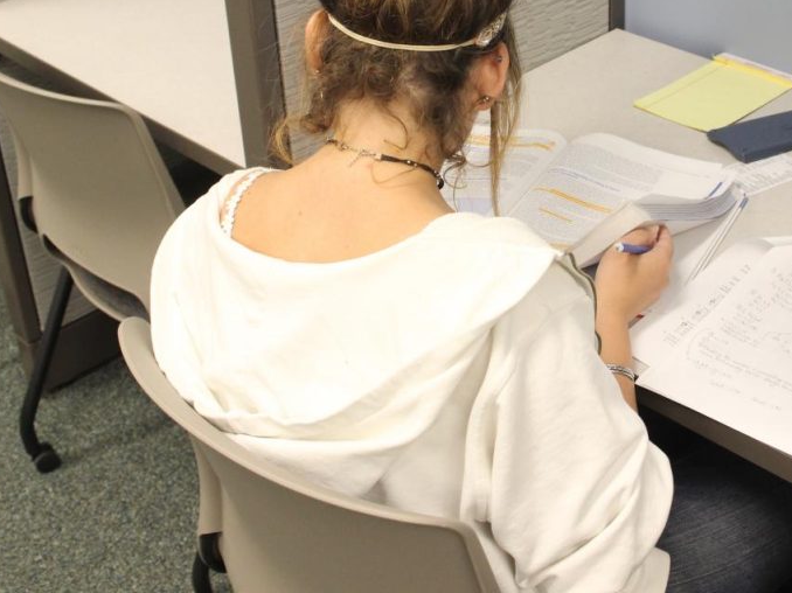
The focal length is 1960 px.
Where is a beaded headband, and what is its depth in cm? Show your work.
Location: (400, 46)
Endpoints: (332, 25), (499, 33)
Apparent span = √((499 − 332)² + (33 − 25)²) = 167 px
Actual span ≈ 15.0 cm
Depth = focal length × actual span / apparent span = 1960 × 15.0 / 167 = 176.0 cm
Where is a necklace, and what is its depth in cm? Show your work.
Location: (386, 158)
Endpoints: (326, 139), (440, 174)
Apparent span = √((440 − 326)² + (174 − 139)²) = 119 px
Actual span ≈ 10.5 cm
Depth = focal length × actual span / apparent span = 1960 × 10.5 / 119 = 172.9 cm
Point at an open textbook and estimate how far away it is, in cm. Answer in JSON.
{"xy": [612, 192], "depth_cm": 220.8}
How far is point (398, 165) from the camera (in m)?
1.731
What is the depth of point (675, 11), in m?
2.616
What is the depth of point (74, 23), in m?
2.608
